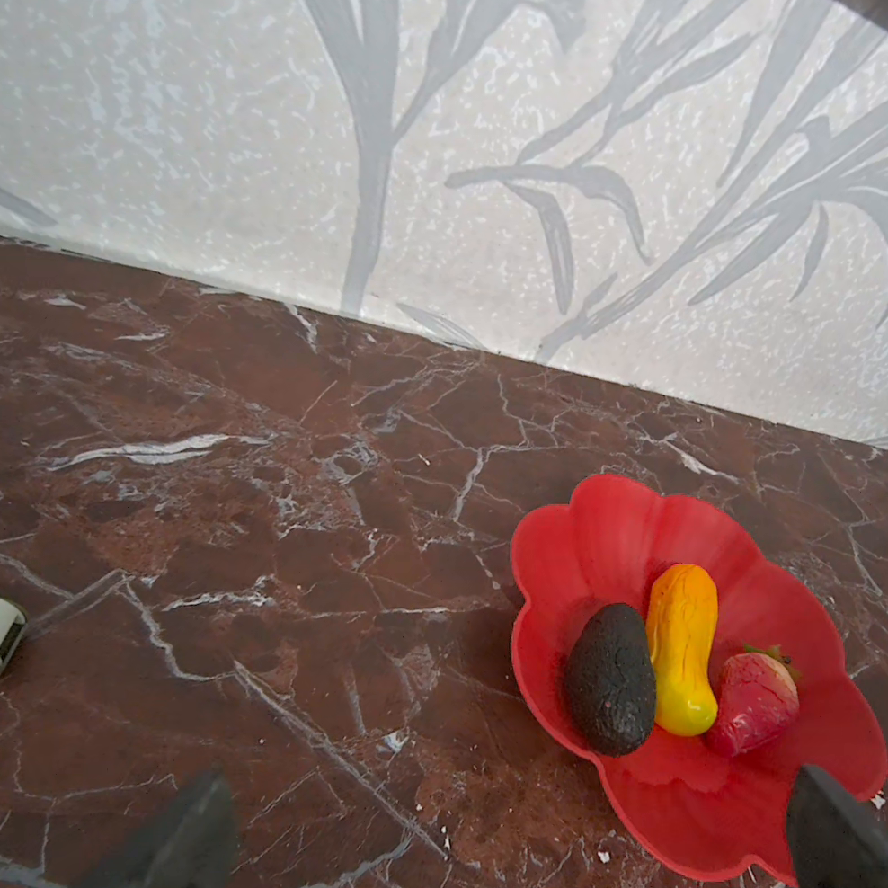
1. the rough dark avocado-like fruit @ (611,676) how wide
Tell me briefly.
Just about 51 millimetres.
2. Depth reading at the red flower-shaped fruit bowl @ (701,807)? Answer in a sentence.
The depth is 346 millimetres.
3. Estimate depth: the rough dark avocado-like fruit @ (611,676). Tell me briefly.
Looks like 334 millimetres.
